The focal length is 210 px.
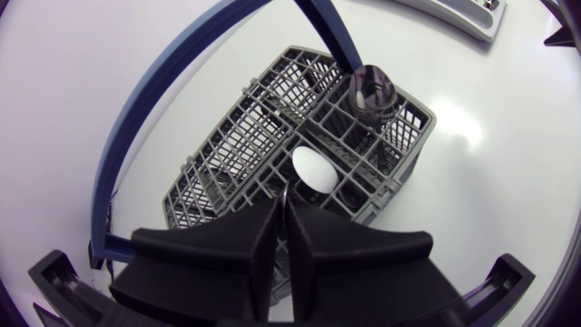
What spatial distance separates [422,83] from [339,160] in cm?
20.6

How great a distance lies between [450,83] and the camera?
0.198m

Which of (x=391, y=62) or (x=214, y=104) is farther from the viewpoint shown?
(x=214, y=104)

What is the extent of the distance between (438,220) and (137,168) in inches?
28.11

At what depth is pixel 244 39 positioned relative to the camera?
0.473 metres

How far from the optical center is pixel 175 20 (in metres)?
0.413

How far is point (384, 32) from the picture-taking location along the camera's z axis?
27.8 centimetres

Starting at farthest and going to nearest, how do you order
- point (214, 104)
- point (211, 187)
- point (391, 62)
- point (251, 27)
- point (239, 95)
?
1. point (251, 27)
2. point (214, 104)
3. point (239, 95)
4. point (391, 62)
5. point (211, 187)

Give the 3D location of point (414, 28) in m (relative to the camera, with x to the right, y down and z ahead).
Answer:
(0.225, -0.203, 0.252)

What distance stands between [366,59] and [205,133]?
0.325m

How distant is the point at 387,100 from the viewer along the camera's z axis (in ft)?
0.338

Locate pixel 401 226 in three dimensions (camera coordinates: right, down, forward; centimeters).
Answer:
(12.7, 8.3, 18.0)

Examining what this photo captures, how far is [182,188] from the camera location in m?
0.189

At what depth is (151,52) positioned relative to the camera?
0.427 metres

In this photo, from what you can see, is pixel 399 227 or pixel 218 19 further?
pixel 399 227

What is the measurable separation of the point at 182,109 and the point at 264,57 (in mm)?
255

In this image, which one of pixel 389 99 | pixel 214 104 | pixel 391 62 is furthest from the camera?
pixel 214 104

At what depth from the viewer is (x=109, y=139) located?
68 millimetres

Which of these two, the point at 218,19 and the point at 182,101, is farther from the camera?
the point at 182,101

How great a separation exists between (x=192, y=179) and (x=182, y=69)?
13.5cm

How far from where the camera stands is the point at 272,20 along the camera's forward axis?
1.477ft

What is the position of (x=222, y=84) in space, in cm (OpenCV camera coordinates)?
(-13.2, -14.4, 43.3)

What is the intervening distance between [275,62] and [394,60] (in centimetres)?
19.3
